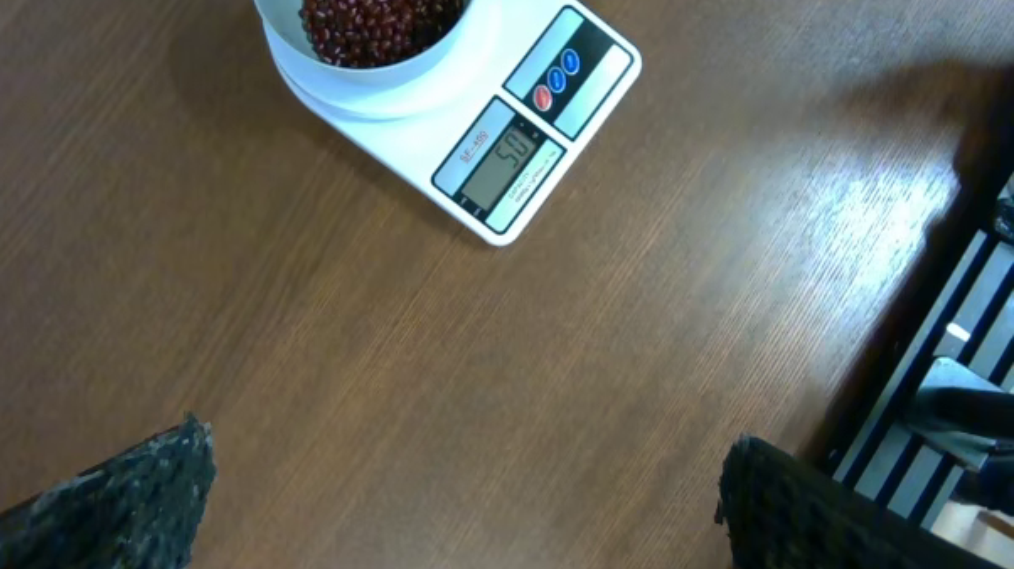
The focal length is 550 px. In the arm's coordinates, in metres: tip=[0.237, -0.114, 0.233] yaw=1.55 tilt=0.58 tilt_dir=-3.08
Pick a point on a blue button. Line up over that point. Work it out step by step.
Blue button: pixel (570, 59)
Where the gripper would land: (493, 371)
Offset right in the image ~ 0.046 m
Offset up in the image ~ 0.192 m
Image right, in the arm's axes = (cos(yaw), sin(yaw)) = (cos(1.55), sin(1.55)) = (0.021, 1.000)
Image up, in the arm's axes = (-sin(yaw), cos(yaw)) = (-1.000, 0.021)
Move = offset right * image right + offset up * image up = 0.046 * (0.021, 1.000) + 0.192 * (-1.000, 0.021) = (-0.191, 0.050) m
Target = tip + move = (0.237, -0.114) + (-0.191, 0.050) = (0.046, -0.064) m
Length of the move = sqrt((-0.191)**2 + 0.050**2) = 0.197 m
Lined up already (within 0.02 m)? 0.197 >= 0.02, so no
